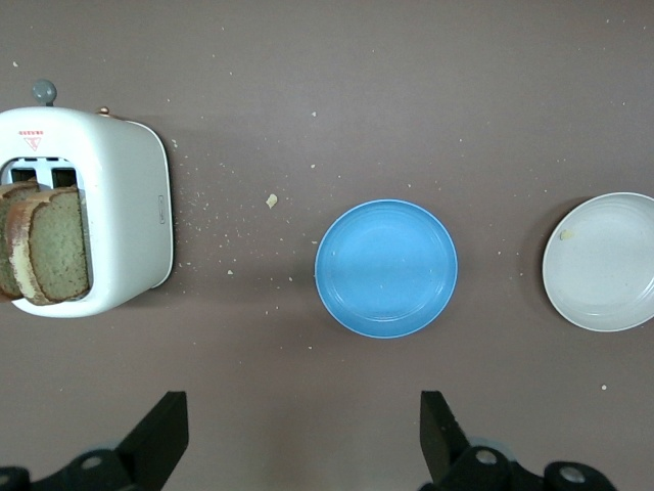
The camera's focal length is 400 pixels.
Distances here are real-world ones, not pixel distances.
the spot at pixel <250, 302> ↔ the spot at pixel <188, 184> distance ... 19.1cm
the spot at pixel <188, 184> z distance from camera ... 55.9cm
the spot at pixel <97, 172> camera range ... 40.3cm
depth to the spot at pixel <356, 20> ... 52.0cm
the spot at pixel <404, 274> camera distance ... 57.2cm
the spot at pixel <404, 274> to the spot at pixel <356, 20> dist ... 35.0cm
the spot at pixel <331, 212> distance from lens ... 56.4cm
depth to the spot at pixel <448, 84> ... 53.2cm
